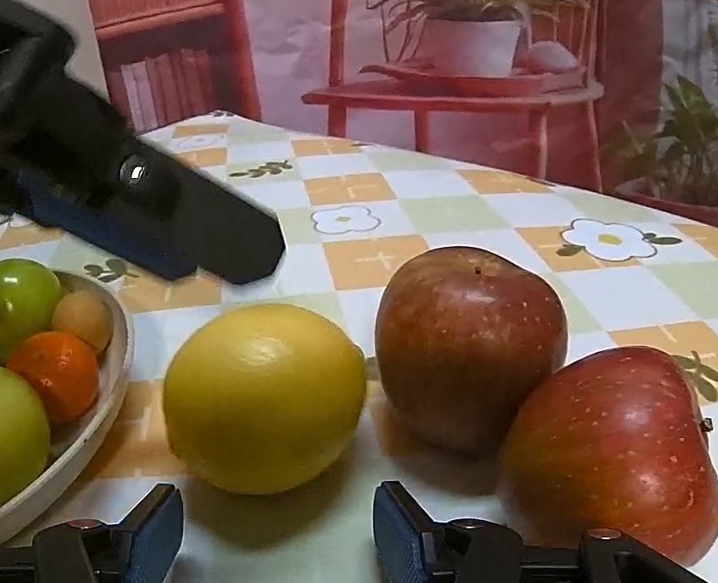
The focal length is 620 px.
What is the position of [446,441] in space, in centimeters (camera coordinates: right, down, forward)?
(2.8, 4.6, 18.5)

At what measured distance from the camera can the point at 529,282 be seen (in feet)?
0.602

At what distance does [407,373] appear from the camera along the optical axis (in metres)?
0.179

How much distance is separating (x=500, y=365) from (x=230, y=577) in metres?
0.096

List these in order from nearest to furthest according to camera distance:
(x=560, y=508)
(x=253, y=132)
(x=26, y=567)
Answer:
(x=26, y=567)
(x=560, y=508)
(x=253, y=132)

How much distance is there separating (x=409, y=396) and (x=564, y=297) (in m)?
0.133

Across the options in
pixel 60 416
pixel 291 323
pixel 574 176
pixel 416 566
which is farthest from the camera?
pixel 574 176

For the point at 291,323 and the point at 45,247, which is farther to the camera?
the point at 45,247

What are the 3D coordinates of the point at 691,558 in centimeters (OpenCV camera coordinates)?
(8.0, 5.9, 11.9)

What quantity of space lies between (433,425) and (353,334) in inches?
3.42

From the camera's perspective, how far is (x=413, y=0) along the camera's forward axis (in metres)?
0.794

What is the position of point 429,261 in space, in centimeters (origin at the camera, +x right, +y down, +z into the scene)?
(2.3, -1.0, 19.7)

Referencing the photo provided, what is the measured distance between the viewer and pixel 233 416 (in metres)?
0.154

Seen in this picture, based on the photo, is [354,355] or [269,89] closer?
[354,355]

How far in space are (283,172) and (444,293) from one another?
29.5 cm

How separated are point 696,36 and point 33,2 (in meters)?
1.168

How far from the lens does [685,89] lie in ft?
2.914

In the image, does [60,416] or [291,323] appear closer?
[291,323]

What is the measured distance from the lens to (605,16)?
2.704 ft

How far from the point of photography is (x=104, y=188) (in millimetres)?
111

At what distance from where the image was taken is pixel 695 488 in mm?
119

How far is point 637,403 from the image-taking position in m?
0.132

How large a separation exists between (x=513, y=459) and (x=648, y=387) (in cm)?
3.8
